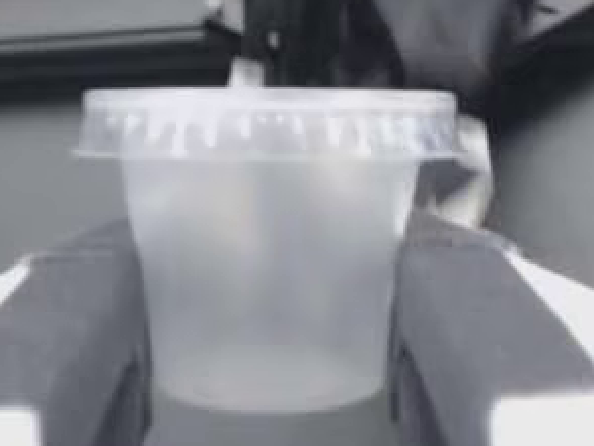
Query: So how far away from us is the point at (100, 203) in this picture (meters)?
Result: 0.522
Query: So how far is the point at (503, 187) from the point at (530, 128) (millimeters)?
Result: 45
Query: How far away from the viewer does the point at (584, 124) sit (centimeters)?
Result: 53.1
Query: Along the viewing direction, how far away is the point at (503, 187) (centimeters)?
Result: 50.1
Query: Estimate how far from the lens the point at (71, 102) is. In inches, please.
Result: 23.5
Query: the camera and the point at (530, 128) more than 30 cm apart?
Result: yes
